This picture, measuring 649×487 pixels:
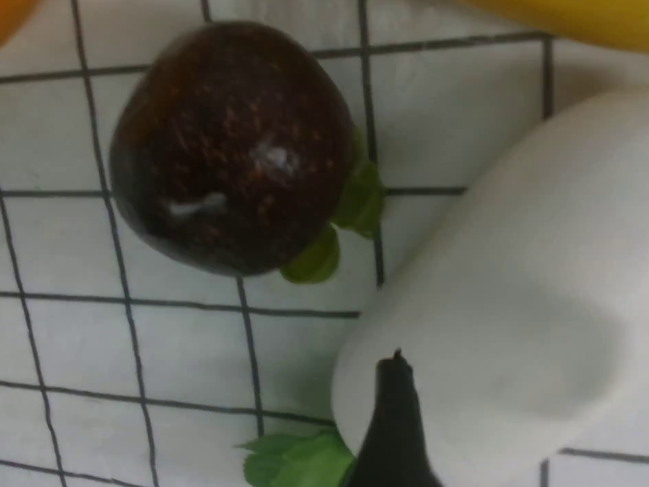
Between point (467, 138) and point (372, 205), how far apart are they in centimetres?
3.4

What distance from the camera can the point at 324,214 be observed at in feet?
0.500

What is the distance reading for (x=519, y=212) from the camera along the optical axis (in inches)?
5.76

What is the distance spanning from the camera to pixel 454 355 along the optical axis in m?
0.153

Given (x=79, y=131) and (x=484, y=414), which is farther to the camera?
(x=79, y=131)

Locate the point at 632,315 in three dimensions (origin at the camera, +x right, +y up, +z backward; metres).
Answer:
(0.068, -0.016, -0.141)

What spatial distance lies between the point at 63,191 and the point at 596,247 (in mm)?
169

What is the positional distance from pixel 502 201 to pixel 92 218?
13.9 cm

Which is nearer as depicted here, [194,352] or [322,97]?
[322,97]

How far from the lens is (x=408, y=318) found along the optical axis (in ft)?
0.527

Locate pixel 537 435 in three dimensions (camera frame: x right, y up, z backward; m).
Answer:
(0.052, -0.047, -0.155)

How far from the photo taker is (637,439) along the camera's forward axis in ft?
0.635

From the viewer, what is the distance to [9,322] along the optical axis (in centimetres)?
24.2

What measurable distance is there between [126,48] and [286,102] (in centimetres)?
8.0

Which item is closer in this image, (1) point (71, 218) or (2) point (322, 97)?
(2) point (322, 97)

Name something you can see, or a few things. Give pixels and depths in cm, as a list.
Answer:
- dark ball [232,148]: 13.5 cm

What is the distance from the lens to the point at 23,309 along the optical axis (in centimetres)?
23.8

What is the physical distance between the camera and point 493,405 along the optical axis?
0.153m
